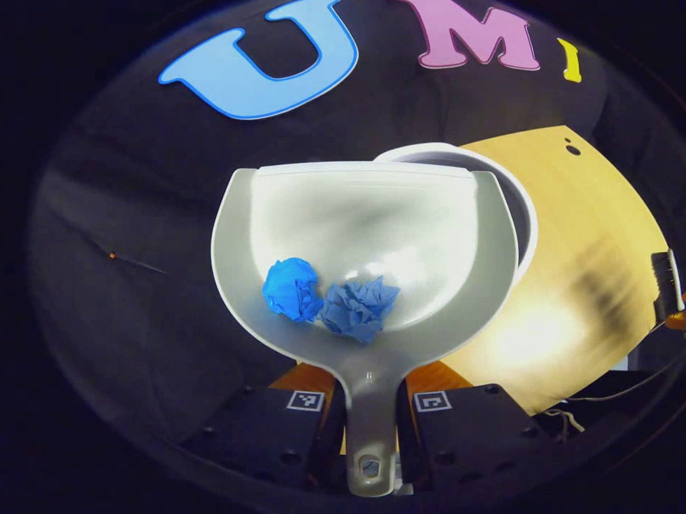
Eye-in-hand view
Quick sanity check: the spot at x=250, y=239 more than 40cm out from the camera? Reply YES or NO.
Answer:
NO
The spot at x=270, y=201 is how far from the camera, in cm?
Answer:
Seen from the camera, the spot at x=270, y=201 lies at a depth of 17.1cm.
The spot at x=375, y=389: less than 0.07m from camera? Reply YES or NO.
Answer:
NO
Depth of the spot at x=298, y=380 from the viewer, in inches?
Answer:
The z-distance from the camera to the spot at x=298, y=380 is 3.9in.
